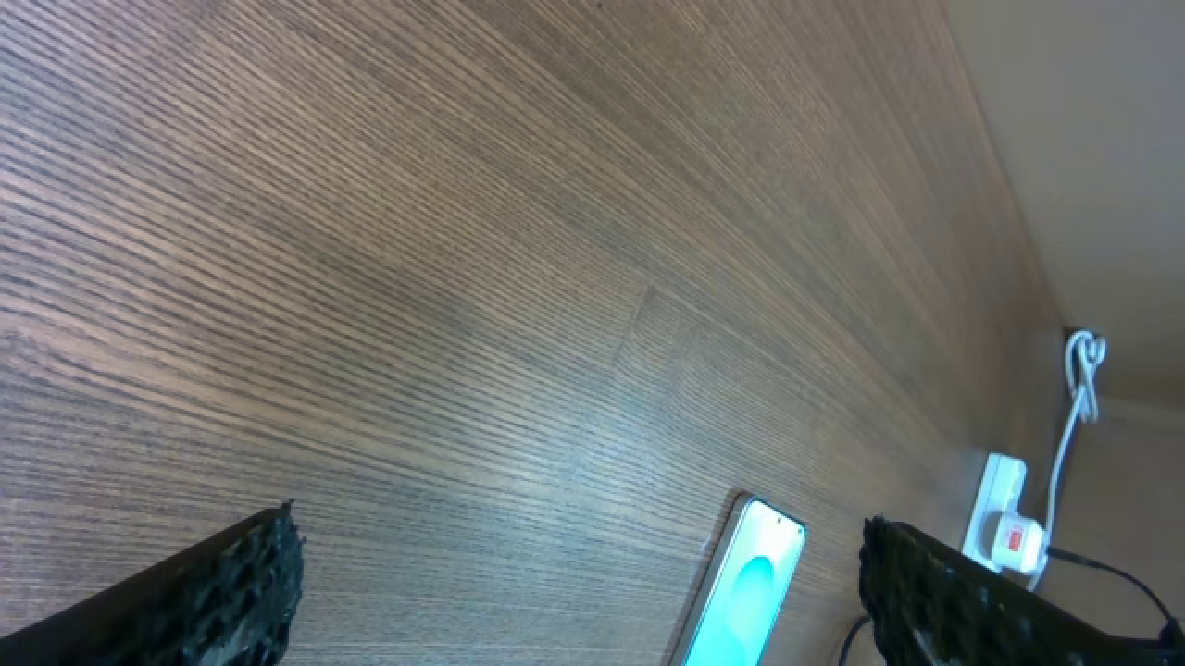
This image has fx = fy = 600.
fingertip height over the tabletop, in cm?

The tips are 10.5cm up.

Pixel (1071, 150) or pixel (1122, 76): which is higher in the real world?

Pixel (1122, 76) is higher.

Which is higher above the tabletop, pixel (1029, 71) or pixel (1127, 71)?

Pixel (1127, 71) is higher.

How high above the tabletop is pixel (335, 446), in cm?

It's 0.0cm up.

